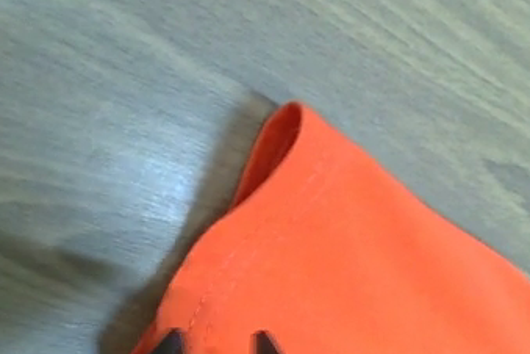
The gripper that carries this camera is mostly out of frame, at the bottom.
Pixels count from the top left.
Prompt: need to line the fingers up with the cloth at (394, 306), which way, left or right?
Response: right

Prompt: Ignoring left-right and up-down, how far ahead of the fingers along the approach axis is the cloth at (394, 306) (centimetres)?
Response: 4.5 cm

